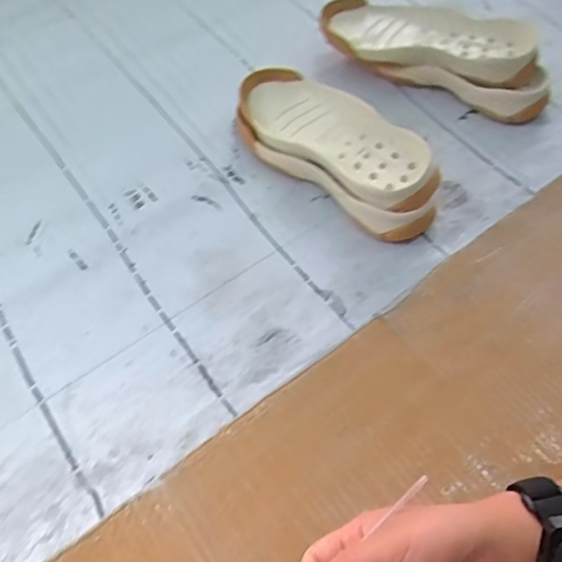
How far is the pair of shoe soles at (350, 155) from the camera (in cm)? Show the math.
Edge pixels: (240, 87), (436, 211)
Physical span ≈ 23.9 cm
Span in the image = √((436 − 240)² + (211 − 87)²) = 232 px
Focal length ≈ 540 px
Distance = focal length × physical span / span in the image = 540 × 23.9 / 232 = 55.6 cm
